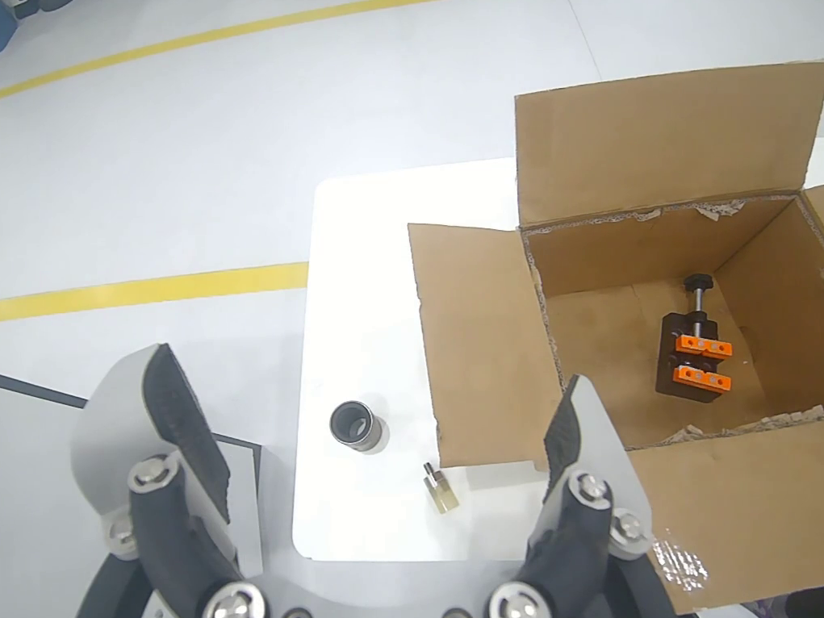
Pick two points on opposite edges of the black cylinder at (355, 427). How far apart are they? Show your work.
Real size ≈ 5.0 cm
Edge pixels: (341, 443), (371, 410)
Size in the image = sqrt((371 - 341)^2 + (443 - 410)^2) = 45 px
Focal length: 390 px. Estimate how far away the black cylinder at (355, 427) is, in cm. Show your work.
Distance from the camera = focal length * real size / size in the image = 390 * 5.0 / 45 = 43.3 cm
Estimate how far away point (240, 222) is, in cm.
143.0
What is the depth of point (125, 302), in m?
1.362
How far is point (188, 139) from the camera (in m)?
1.616
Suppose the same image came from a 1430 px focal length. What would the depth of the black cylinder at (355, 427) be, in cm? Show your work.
Distance from the camera = focal length * real size / size in the image = 1430 * 5.0 / 45 = 158.9 cm
